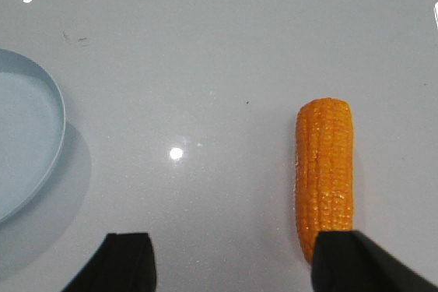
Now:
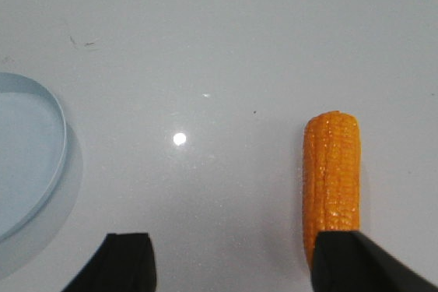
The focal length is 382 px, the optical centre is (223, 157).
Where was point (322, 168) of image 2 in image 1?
[315, 151]
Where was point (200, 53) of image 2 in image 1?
[193, 48]
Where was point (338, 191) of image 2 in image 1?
[331, 173]
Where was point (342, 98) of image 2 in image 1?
[334, 88]
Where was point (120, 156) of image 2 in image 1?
[113, 148]
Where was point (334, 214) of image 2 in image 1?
[328, 195]
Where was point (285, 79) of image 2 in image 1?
[278, 71]
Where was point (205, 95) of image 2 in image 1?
[198, 88]
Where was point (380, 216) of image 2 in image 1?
[375, 201]
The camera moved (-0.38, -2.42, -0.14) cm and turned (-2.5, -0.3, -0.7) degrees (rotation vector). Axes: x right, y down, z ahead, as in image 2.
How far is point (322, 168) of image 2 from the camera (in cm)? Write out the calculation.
Match in image 1: (315, 151)
Lens distortion: small
Without the rotation = (315, 151) rotated by (2.5, 0.3, 0.7) degrees = (317, 135)
Disparity in y = 135 - 168 = -33 px
Pixels from centre = 135 - 157 = -22 px
Depth = (focal length * move down - pixels from centre * move ahead) / disparity = (382 * (-2.42) - (-22) * (-0.14)) / (-33) = (-924.44 - 3.08) / (-33) = -927.52 / (-33) = 28.1 cm
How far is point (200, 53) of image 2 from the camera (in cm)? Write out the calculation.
Match in image 1: (193, 48)
Lens distortion: small
Without the rotation = (193, 48) rotated by (2.5, 0.3, 0.7) degrees = (196, 29)
Disparity in y = 29 - 53 = -24 px
Pixels from centre = 29 - 157 = -128 px
Depth = (focal length * move down - pixels from centre * move ahead) / disparity = (382 * (-2.42) - (-128) * (-0.14)) / (-24) = (-924.44 - 17.92) / (-24) = -942.36 / (-24) = 39.3 cm
